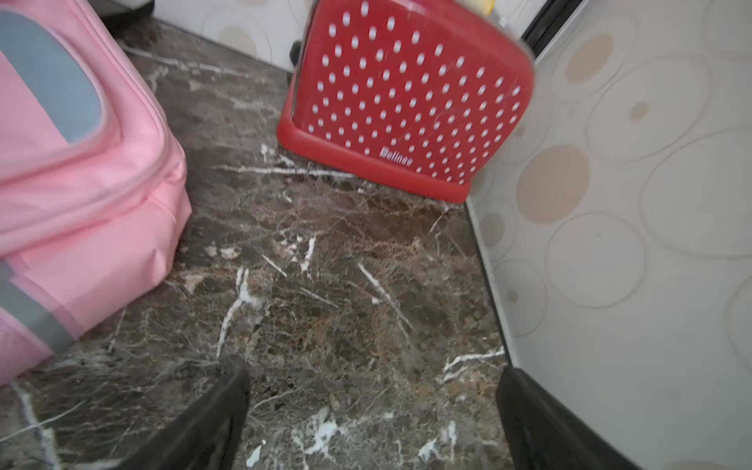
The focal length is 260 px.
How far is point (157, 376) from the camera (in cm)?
17.9
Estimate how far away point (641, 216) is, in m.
0.288
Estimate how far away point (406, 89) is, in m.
0.271
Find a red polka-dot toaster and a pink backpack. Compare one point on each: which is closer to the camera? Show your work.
Red polka-dot toaster: at (411, 90), depth ≈ 27.4 cm
Pink backpack: at (95, 206), depth ≈ 17.3 cm
Depths: 17.3 < 27.4
Answer: pink backpack
